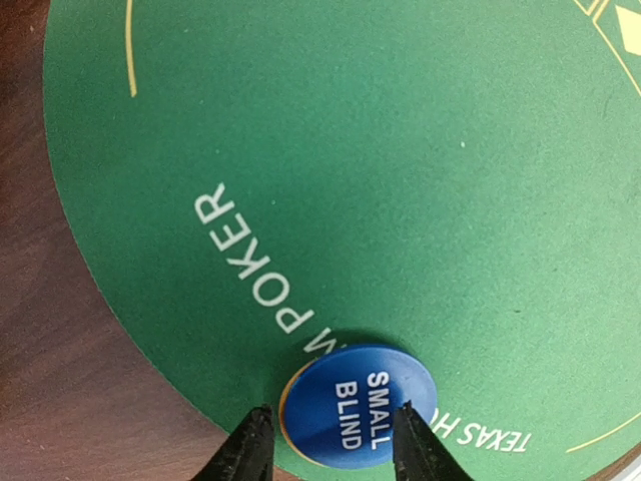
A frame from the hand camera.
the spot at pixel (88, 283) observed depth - 8.9 centimetres
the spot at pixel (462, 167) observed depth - 9.2 centimetres
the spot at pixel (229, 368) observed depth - 9.7 centimetres
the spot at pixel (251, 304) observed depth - 9.4 centimetres
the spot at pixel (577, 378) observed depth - 11.3 centimetres
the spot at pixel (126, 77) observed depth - 7.9 centimetres
